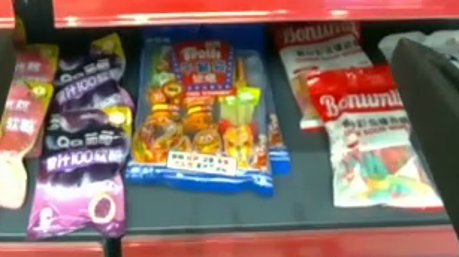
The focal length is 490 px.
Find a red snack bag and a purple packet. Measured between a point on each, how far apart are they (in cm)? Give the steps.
Red snack bag: at (382, 178), depth ≈ 50.9 cm
Purple packet: at (78, 192), depth ≈ 50.4 cm
Gap across the image ≈ 31.3 cm
Depth gap = 50.9 - 50.4 = 0.5 cm
Distance = √(gap across the image² + depth gap²) = √(31.3² + 0.5²) = 31.3 cm
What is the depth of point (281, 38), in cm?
62.0
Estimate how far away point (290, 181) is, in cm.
51.9
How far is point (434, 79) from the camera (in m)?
0.109
